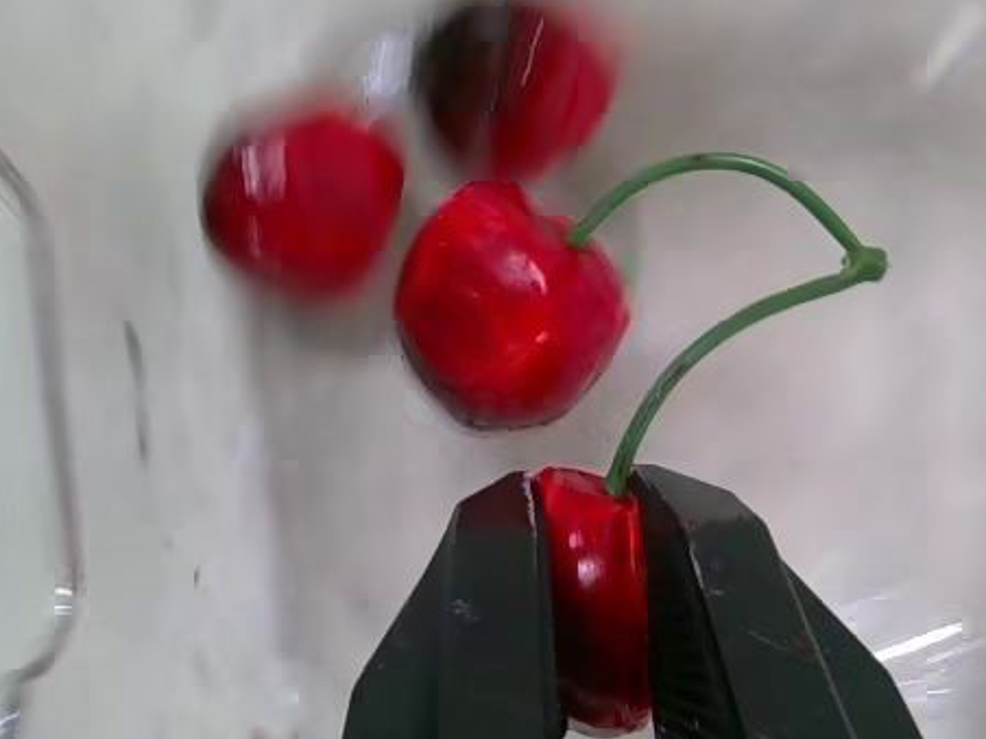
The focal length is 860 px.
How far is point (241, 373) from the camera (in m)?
0.153
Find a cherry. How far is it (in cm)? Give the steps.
Location: (302, 197)
Opposite edges: (255, 275), (356, 112)
Size in the image = sqrt((356 - 255)^2 + (275 - 112)^2) = 192 px
Real size: about 3.1 cm
Distance = focal length * real size / size in the image = 860 * 3.1 / 192 = 13.9 cm
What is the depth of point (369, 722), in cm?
6.6
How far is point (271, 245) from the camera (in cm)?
13.4
